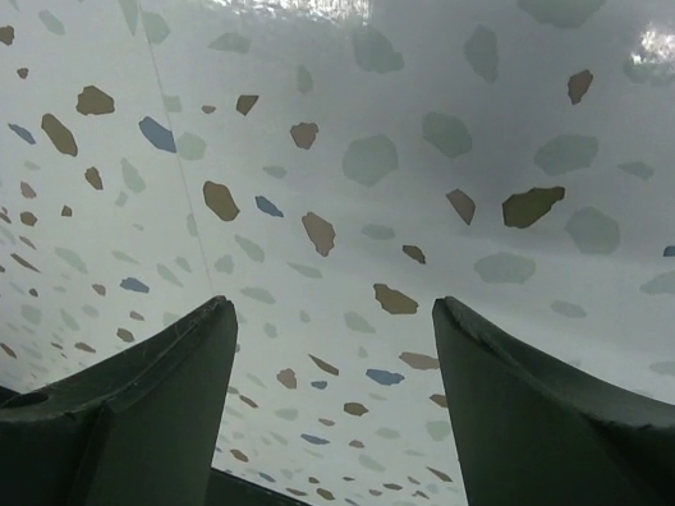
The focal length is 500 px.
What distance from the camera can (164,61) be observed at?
0.513 feet

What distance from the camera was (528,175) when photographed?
142 mm

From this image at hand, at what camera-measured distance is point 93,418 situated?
0.07 meters

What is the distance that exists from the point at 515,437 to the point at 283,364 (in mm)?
192

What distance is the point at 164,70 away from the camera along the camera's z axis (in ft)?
0.52

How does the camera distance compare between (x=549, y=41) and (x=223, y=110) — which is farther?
(x=223, y=110)

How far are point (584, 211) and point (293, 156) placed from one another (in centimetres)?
9.1

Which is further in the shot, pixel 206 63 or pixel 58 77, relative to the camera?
pixel 58 77

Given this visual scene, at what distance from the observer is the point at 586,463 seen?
60 mm

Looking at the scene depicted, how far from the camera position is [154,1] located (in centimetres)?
14.3

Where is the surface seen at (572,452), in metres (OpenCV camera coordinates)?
(0.030, 0.025, 0.063)

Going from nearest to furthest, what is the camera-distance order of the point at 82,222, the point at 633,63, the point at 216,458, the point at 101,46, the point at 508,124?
the point at 633,63 < the point at 508,124 < the point at 101,46 < the point at 82,222 < the point at 216,458

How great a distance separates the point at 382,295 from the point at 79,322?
0.711 ft

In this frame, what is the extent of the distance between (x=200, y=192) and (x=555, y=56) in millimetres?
131

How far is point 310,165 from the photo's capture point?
6.56 inches

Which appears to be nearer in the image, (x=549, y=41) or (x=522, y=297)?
(x=549, y=41)

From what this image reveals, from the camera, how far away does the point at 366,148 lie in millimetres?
155

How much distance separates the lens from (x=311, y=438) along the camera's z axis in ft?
1.04

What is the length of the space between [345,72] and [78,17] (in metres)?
0.09

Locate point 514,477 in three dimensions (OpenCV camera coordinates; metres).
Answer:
(0.030, 0.038, 0.085)

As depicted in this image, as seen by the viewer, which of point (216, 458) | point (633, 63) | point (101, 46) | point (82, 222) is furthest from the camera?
point (216, 458)

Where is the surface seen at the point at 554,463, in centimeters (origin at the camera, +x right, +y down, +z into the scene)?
(3.0, 2.9, 6.9)

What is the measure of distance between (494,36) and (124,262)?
0.657 feet
